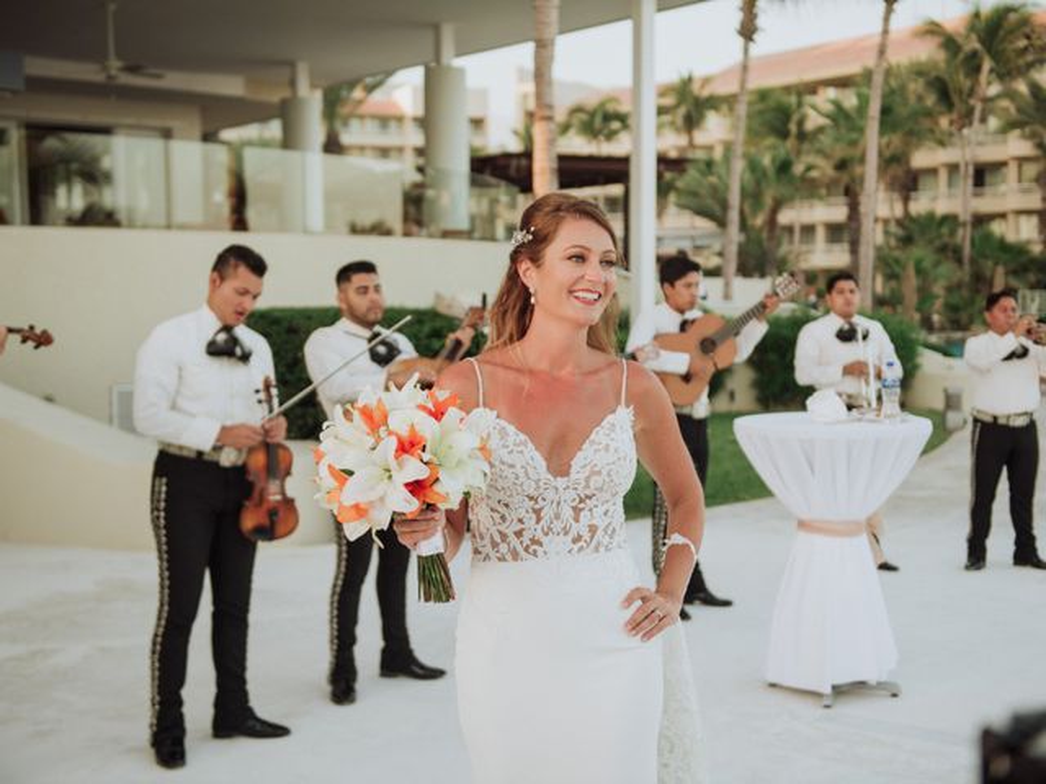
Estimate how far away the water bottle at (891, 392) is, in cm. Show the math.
Opposite edges: (892, 358), (890, 417)
True size ≈ 33.3 cm
Size in the image = √((892 − 890)² + (417 − 358)²) = 59 px
Focal length ≈ 1280 px
Depth = focal length × true size ÷ size in the image = 1280 × 33.3 ÷ 59 = 722.4 cm
